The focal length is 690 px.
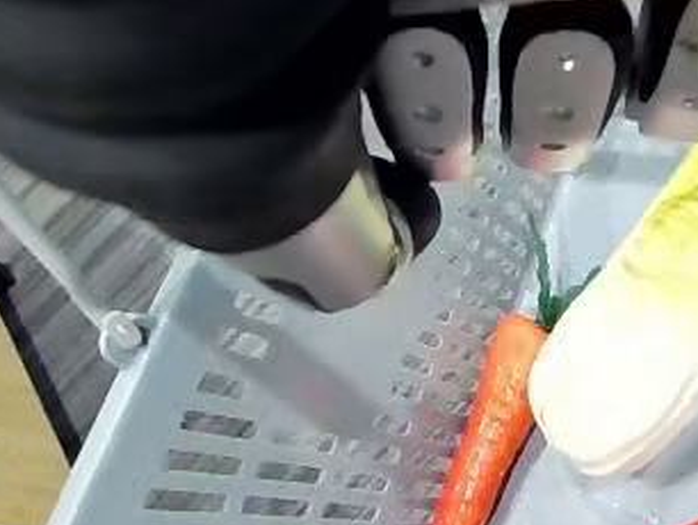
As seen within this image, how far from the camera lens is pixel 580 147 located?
0.333 ft

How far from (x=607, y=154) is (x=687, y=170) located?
94 millimetres

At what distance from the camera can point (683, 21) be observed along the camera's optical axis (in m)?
0.080

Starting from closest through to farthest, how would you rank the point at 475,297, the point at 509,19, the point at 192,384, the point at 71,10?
the point at 71,10
the point at 509,19
the point at 192,384
the point at 475,297

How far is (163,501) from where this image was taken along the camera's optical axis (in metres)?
0.243

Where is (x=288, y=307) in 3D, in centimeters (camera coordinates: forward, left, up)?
(24.7, 2.0, -1.5)

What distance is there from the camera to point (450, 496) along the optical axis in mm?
329

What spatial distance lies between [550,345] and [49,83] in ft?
0.874

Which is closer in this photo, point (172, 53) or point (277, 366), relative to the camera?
point (172, 53)

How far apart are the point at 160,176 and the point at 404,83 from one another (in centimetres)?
3.6

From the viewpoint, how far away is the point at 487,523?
1.091 feet

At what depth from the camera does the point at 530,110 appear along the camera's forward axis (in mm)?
96

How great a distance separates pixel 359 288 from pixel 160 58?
5.4cm

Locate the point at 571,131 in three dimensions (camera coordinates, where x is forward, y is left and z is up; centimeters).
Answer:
(9.9, -3.3, 2.0)

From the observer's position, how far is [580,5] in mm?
81

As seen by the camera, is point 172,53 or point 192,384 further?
point 192,384

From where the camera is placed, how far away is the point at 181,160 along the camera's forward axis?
0.069 metres

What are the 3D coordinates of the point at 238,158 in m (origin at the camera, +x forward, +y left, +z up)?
(0.070, 0.011, 0.010)

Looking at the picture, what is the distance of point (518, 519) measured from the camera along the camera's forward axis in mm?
332

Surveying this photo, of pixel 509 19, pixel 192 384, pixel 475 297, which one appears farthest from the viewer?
pixel 475 297

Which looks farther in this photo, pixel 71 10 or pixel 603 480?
pixel 603 480

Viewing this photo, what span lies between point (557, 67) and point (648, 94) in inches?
0.62

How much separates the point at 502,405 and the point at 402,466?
0.054 meters
